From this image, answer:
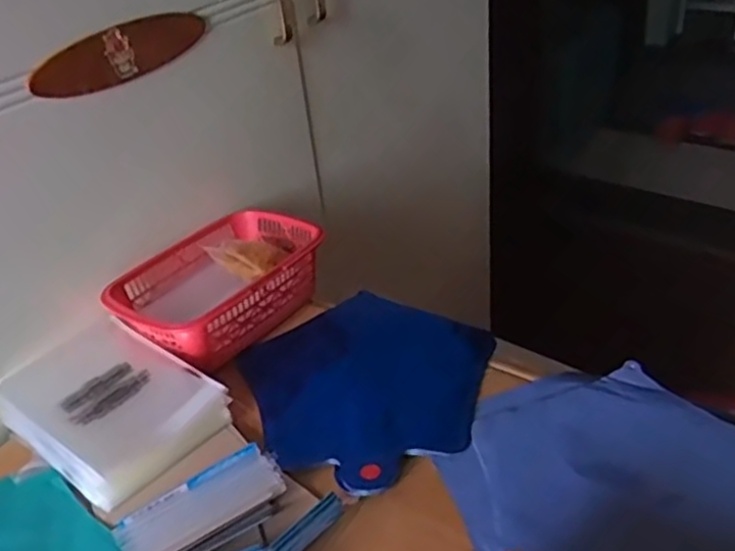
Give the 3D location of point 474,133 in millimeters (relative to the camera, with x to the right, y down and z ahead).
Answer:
(204, -272, 1351)

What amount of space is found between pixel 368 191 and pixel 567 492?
93.8cm

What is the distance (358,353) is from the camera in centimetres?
70.5

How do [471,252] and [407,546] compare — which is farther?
[471,252]

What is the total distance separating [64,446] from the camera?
1.901 feet

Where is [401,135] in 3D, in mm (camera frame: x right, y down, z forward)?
(65, -266, 1338)

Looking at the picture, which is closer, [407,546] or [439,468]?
[407,546]

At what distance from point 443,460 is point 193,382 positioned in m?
0.233

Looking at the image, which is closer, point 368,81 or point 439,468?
point 439,468

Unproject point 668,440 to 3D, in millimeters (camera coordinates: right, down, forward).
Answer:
(247, 135, 580)

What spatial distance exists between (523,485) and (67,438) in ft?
1.224

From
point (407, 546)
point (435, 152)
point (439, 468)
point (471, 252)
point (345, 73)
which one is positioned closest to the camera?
point (407, 546)

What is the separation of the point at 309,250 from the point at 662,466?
39.8 cm

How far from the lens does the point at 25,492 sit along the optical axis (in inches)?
23.24

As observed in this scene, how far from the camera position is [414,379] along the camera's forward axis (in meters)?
0.674

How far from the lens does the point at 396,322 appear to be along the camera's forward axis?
2.405 feet

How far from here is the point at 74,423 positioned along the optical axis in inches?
23.80

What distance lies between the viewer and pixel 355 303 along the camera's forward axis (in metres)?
0.766

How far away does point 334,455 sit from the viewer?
58.1 centimetres

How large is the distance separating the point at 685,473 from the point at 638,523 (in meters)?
0.070

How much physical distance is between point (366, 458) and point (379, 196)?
2.939 feet

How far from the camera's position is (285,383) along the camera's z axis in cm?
66.7

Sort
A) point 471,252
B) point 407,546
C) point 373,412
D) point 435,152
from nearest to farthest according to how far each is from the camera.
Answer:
point 407,546 < point 373,412 < point 435,152 < point 471,252
